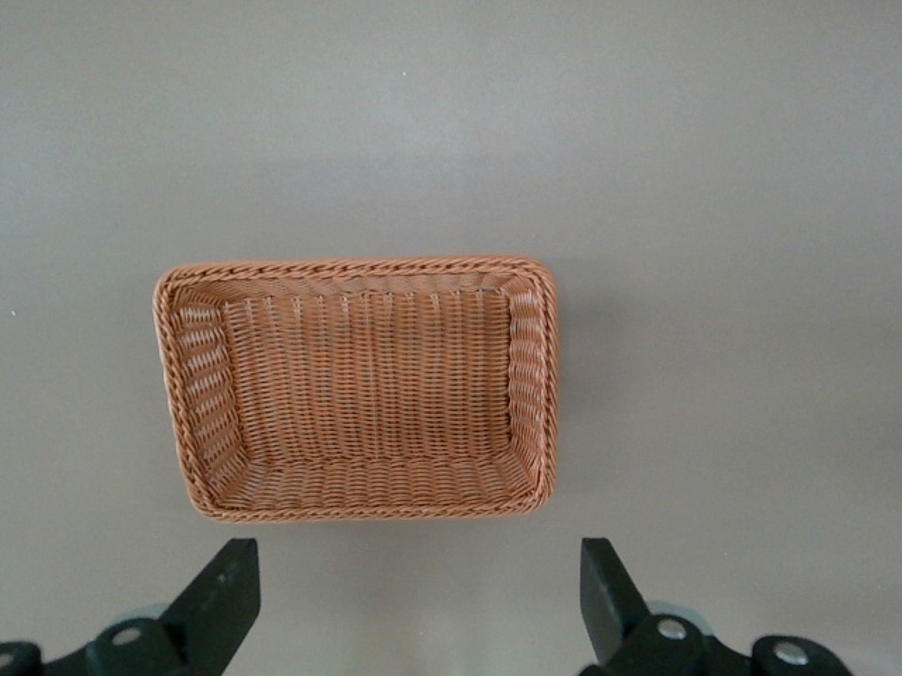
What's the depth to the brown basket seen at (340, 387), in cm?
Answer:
53.9 cm.
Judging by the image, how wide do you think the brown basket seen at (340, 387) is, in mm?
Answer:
238 mm.
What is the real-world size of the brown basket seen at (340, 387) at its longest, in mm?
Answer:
341 mm.
